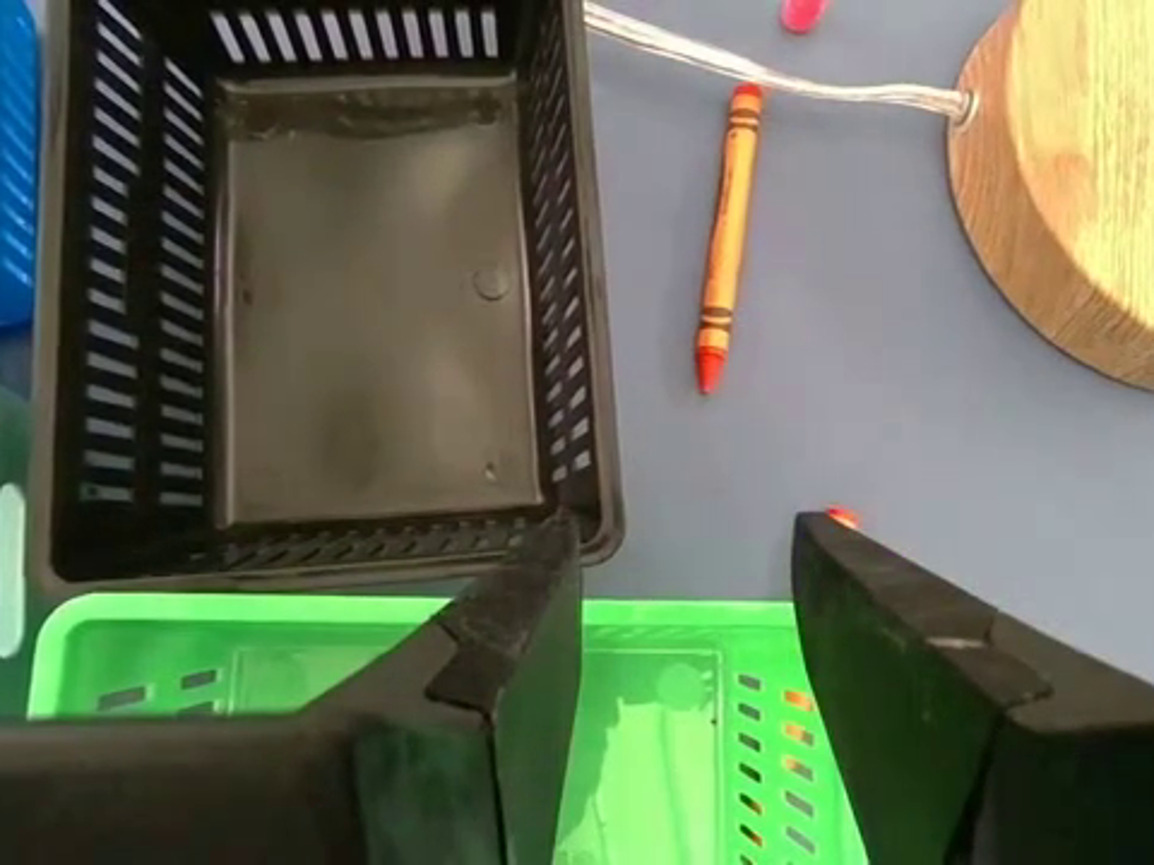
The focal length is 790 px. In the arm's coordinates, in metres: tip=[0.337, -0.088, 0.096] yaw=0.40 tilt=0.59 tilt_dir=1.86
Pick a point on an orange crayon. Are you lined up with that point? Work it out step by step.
Orange crayon: pixel (727, 229)
Spot straight below the gripper: (620, 586)
Gap right in the picture ≈ 0.028 m
Gap up in the picture ≈ 0.098 m
Picture right, in the arm's axes = (cos(yaw), sin(yaw)) = (cos(0.40), sin(0.40)) = (0.921, 0.389)
Picture up, in the arm's axes = (-sin(yaw), cos(yaw)) = (-0.389, 0.921)
Move = gap right · picture right + gap up · picture up = 0.028 · (0.921, 0.389) + 0.098 · (-0.389, 0.921) = (-0.012, 0.101) m
New position = tip + move = (0.337, -0.088) + (-0.012, 0.101) = (0.325, 0.013) m
Distance to move = √((-0.012)² + 0.101²) = 0.102 m
Lined up (within 0.02 m)? 0.102 ≥ 0.02, so no
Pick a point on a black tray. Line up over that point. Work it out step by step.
Black tray: pixel (325, 287)
Spot straight below the gripper: (620, 586)
Gap right in the picture ≈ -0.082 m
Gap up in the picture ≈ 0.078 m
Picture right, in the arm's axes = (cos(yaw), sin(yaw)) = (cos(0.40), sin(0.40)) = (0.921, 0.389)
Picture up, in the arm's axes = (-sin(yaw), cos(yaw)) = (-0.389, 0.921)
Move = gap right · picture right + gap up · picture up = -0.082 · (0.921, 0.389) + 0.078 · (-0.389, 0.921) = (-0.106, 0.040) m
New position = tip + move = (0.337, -0.088) + (-0.106, 0.040) = (0.231, -0.048) m
Distance to move = √((-0.106)² + 0.040²) = 0.113 m
Lined up before moving (within 0.02 m)? 0.113 ≥ 0.02, so no
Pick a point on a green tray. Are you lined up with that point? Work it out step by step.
Green tray: pixel (662, 685)
Spot straight below the gripper: (620, 586)
Gap right in the picture ≈ 0.010 m
Gap up in the picture ≈ -0.026 m
Picture right, in the arm's axes = (cos(yaw), sin(yaw)) = (cos(0.40), sin(0.40)) = (0.921, 0.389)
Picture up, in the arm's axes = (-sin(yaw), cos(yaw)) = (-0.389, 0.921)
Move = gap right · picture right + gap up · picture up = 0.010 · (0.921, 0.389) + (-0.026) · (-0.389, 0.921) = (0.019, -0.020) m
New position = tip + move = (0.337, -0.088) + (0.019, -0.020) = (0.356, -0.108) m
Distance to move = √(0.019² + (-0.020)²) = 0.028 m
Lined up (within 0.02 m)? 0.028 ≥ 0.02, so no
